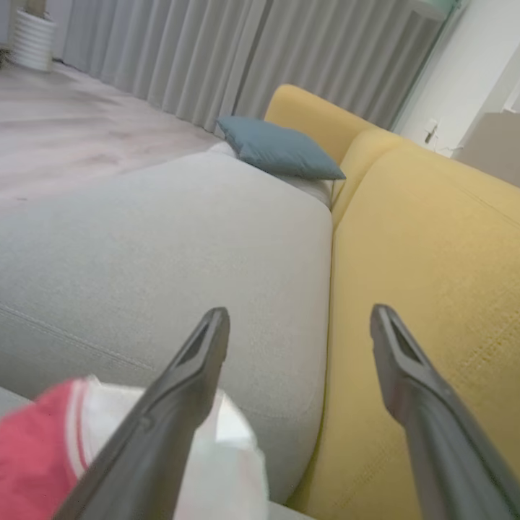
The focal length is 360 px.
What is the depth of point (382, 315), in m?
0.101
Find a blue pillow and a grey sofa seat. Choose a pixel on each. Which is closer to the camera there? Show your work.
Blue pillow: pixel (276, 149), depth ≈ 141.8 cm
Grey sofa seat: pixel (67, 293), depth ≈ 43.1 cm
Compare the depths: 43.1 < 141.8
Closer to the camera: grey sofa seat
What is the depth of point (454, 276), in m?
0.372
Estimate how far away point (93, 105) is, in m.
2.449
